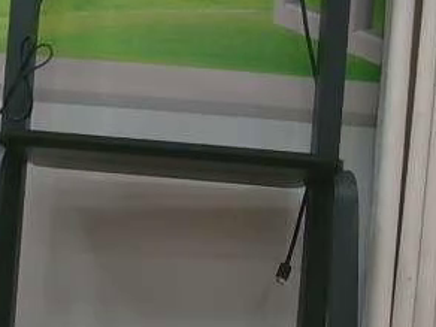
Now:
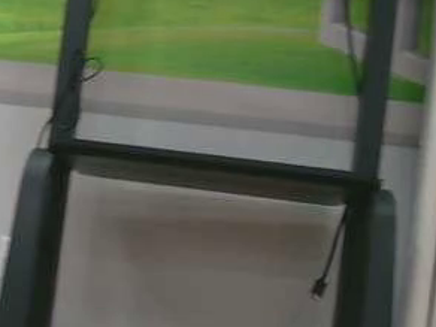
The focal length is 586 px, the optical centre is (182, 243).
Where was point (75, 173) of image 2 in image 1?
[30, 165]
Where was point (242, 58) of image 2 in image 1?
[197, 42]
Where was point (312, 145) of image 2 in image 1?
[271, 128]
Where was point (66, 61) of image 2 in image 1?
[15, 49]
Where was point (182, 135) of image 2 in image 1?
[140, 121]
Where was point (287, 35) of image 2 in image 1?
[242, 16]
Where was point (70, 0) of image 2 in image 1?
out of view
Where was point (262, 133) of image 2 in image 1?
[220, 117]
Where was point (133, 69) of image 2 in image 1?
[86, 55]
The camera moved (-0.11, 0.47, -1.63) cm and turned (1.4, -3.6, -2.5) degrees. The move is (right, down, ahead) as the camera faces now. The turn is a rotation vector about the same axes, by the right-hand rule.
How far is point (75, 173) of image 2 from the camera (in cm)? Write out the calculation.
In image 1: (30, 165)
Lens distortion: small
Without the rotation = (30, 165) rotated by (-1.4, 3.6, 2.5) degrees = (72, 175)
Parallax in x = 72 - 75 = -3 px, too small to triangulate
Depth by eye: about 112.2 cm
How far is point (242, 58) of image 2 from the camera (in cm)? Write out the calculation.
In image 1: (197, 42)
Lens distortion: small
Without the rotation = (197, 42) rotated by (-1.4, 3.6, 2.5) degrees = (242, 59)
Parallax in y = 59 - 58 = 1 px, too small to triangulate
Depth by eye: about 110.6 cm
